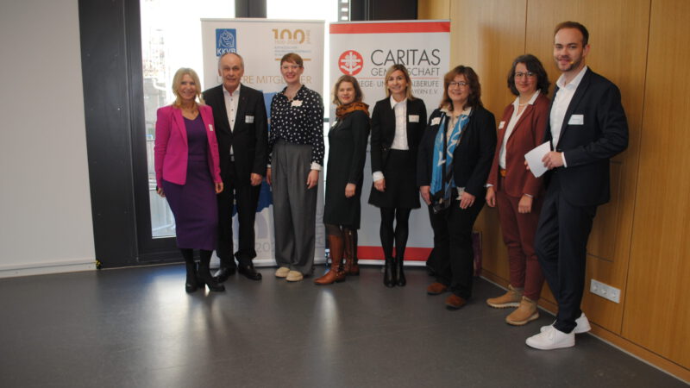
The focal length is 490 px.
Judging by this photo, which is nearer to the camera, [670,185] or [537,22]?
[670,185]

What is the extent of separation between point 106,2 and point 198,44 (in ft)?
2.66

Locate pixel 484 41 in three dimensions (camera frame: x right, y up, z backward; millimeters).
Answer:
(1131, 1236, -3953)

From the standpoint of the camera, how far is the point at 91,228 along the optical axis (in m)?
4.28

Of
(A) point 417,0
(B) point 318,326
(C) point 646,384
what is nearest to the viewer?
(C) point 646,384

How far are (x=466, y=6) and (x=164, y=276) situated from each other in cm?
347

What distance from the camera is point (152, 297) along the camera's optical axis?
361 cm

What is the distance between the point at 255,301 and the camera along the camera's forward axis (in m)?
3.49

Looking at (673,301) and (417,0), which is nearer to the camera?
(673,301)

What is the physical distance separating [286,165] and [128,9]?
1.96 meters

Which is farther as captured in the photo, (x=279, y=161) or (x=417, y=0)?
(x=417, y=0)

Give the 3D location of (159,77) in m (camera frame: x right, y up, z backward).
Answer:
(-1.67, 1.05, -4.39)

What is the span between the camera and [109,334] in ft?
9.68

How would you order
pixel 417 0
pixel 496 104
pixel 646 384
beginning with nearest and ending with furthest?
pixel 646 384 < pixel 496 104 < pixel 417 0

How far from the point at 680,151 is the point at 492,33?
189cm

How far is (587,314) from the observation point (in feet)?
9.66

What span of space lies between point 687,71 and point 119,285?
13.1 ft

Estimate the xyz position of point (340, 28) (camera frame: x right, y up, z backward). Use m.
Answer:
(-0.04, 1.44, -4.23)

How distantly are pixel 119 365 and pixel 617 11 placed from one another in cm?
327

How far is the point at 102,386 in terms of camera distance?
7.68 ft

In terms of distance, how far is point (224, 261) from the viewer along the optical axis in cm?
403

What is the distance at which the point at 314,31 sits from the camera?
423cm

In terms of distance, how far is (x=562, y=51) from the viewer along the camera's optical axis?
254cm
